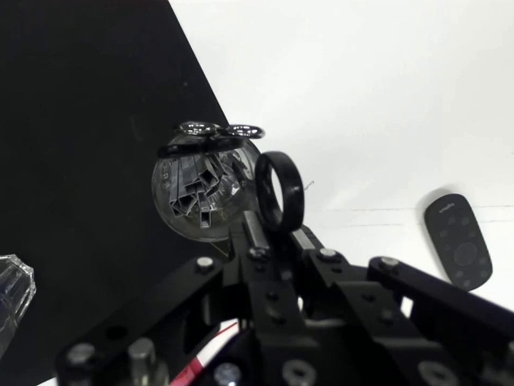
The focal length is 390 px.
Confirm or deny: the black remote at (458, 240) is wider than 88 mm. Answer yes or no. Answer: No
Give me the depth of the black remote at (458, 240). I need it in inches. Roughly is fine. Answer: 17
